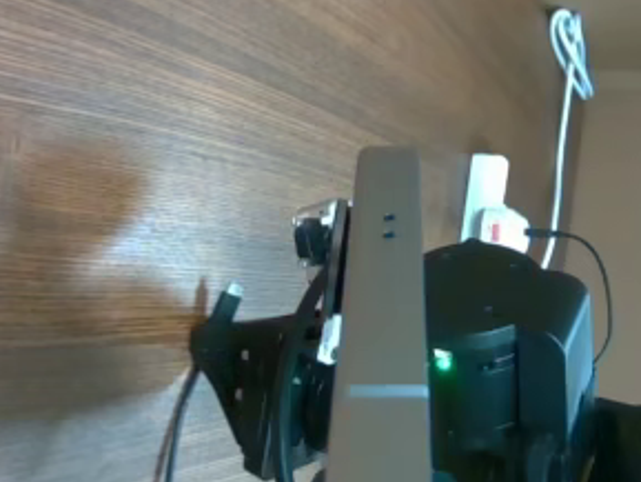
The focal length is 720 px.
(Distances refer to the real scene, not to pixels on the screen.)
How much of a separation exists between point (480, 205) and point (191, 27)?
0.407 meters

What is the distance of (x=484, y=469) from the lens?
0.281 meters

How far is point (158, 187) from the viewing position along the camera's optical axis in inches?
15.14

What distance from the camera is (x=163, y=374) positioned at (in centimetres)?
40.1

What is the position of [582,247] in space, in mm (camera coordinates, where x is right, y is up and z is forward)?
(398, -10, 1060)

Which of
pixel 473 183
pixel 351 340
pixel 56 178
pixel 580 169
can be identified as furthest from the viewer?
pixel 580 169

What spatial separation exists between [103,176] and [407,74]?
1.030ft

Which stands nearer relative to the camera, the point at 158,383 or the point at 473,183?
the point at 158,383

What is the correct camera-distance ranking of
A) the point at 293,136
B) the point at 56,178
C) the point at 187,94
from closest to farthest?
the point at 56,178 < the point at 187,94 < the point at 293,136

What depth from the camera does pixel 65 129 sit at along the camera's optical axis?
33.7 cm

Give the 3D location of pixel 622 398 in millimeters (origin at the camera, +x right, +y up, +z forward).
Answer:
(441, -230, 1010)

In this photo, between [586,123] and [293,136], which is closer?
[293,136]

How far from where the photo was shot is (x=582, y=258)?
1058 mm

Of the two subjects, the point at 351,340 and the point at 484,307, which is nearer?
the point at 351,340

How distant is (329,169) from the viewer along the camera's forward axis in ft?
1.686

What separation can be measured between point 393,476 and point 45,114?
0.294 m

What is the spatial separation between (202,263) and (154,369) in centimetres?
6.5

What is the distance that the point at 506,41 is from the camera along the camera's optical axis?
0.770 meters

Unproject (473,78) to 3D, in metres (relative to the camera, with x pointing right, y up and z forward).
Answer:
(0.153, 0.161, 0.707)

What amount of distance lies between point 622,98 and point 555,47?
0.205 m

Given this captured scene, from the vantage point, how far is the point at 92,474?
0.368 metres

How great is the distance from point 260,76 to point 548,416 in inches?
10.86

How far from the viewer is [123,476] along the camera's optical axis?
1.260ft
